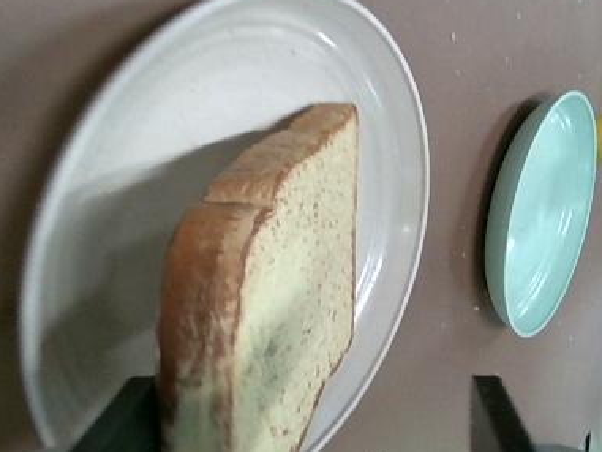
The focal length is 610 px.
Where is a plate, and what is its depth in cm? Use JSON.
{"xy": [542, 196], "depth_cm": 51.7}
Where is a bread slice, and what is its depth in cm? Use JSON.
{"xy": [258, 288], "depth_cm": 15.5}
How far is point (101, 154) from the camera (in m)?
0.173
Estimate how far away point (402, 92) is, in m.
0.284
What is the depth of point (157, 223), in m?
0.200
